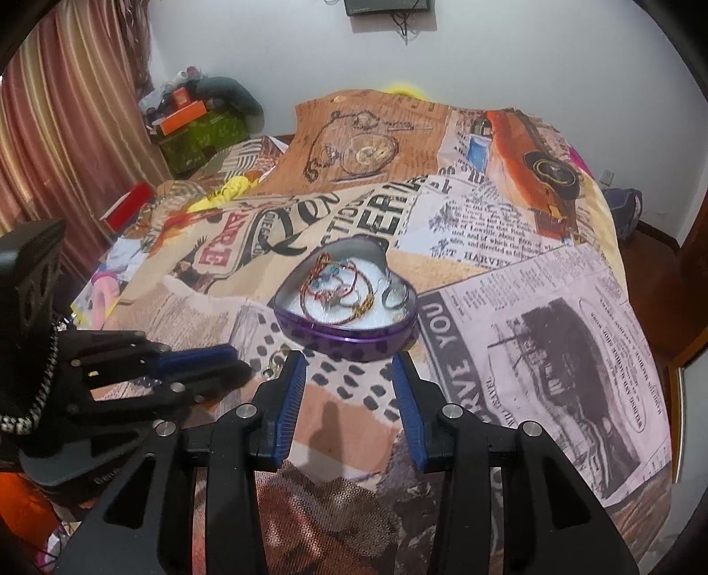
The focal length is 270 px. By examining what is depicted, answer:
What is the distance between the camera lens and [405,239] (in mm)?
270

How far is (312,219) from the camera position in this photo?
351 millimetres

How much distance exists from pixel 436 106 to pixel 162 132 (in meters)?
1.489

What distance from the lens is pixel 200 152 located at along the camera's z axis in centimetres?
126.0

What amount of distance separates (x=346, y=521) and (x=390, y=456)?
4.6 cm

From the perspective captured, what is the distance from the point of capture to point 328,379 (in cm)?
17.6

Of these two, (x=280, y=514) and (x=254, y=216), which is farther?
(x=254, y=216)

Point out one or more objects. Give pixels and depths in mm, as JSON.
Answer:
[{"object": "bed cover", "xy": [553, 354], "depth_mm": 157}, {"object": "heart-shaped tin", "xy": [350, 341], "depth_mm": 175}]

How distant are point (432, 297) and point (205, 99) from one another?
1.654m

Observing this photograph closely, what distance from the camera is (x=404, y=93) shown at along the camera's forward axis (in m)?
1.096

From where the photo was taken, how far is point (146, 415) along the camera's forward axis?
0.298ft

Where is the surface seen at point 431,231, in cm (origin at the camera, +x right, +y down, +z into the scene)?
(9.0, -6.3, 26.9)

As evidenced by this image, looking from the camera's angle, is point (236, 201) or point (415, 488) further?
point (236, 201)

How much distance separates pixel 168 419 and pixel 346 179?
51.8 cm

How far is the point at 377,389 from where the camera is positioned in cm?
17.3

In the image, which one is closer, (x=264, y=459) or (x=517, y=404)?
(x=264, y=459)

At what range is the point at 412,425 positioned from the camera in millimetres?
81

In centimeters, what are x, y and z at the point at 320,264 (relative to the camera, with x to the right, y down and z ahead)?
(-2.0, -2.3, 22.1)
